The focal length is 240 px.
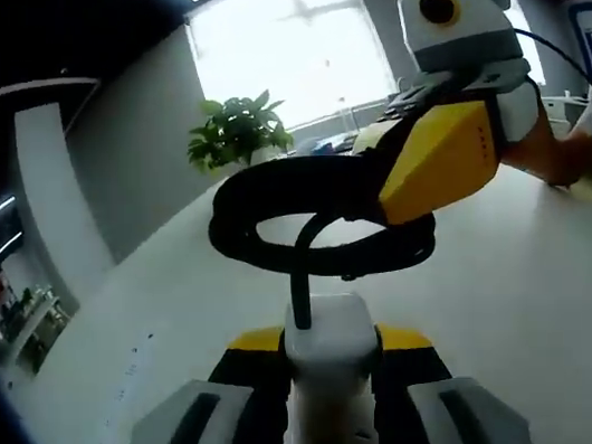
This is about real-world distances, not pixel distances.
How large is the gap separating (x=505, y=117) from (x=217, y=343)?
28.3cm

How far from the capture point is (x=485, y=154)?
66mm

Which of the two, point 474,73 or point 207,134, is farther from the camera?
point 207,134

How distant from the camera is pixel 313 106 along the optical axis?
1956 millimetres

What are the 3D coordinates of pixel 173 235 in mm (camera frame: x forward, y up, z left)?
(727, -46, 418)

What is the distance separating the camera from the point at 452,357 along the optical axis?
109 millimetres

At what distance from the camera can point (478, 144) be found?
0.212 ft

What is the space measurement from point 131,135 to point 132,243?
1.434 meters

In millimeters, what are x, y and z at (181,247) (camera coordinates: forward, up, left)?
(560, -66, 298)

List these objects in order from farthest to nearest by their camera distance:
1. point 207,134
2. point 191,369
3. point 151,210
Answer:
1. point 151,210
2. point 207,134
3. point 191,369

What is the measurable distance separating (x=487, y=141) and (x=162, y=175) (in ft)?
9.056

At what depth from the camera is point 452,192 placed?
0.070 meters

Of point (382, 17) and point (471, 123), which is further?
point (382, 17)

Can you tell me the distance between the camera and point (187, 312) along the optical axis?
0.930 feet

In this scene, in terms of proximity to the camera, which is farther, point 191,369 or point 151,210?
point 151,210

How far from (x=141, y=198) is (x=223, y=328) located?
286.5 centimetres

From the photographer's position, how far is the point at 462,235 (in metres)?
0.206

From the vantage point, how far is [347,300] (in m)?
0.110

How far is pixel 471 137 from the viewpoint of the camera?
0.209 ft

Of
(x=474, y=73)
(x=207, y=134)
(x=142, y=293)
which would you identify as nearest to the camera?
(x=474, y=73)

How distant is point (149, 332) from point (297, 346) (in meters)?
0.305

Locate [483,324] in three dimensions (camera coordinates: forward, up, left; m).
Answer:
(0.115, -0.074, -0.128)

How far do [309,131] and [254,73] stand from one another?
782mm
